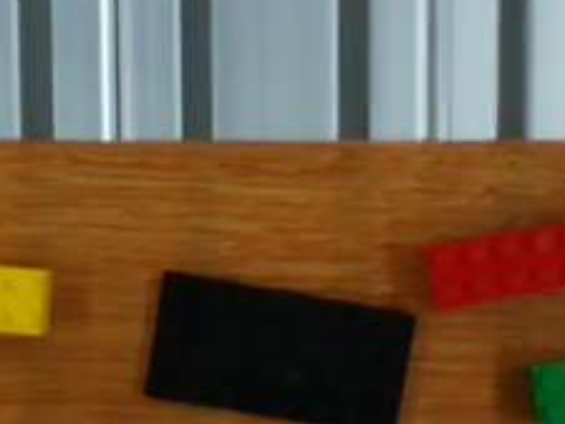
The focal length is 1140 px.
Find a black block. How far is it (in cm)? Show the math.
Pixel: (283, 354)
Edges: (156, 333), (404, 376)
Size in the image = √((404 - 156)² + (376 - 333)²) = 252 px
Real size ≈ 6.3 cm
Depth = focal length · real size / size in the image = 1140 · 6.3 / 252 = 28.5 cm
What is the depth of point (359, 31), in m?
0.287
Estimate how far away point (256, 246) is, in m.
0.287
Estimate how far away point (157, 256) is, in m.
0.286
